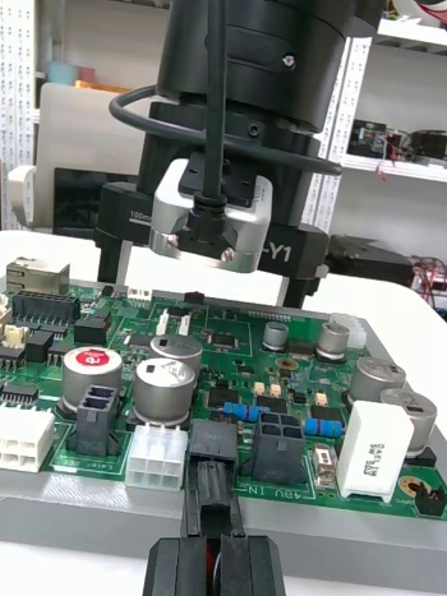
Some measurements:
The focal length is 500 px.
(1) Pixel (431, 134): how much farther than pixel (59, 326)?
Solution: by 2.52 m
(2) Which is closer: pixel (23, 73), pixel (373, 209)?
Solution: Looks like pixel (23, 73).
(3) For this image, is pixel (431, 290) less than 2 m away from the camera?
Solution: No.
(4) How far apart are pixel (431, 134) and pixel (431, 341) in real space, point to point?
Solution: Close to 2.41 m.
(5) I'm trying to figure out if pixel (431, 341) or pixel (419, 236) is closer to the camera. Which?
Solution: Pixel (431, 341) is closer to the camera.
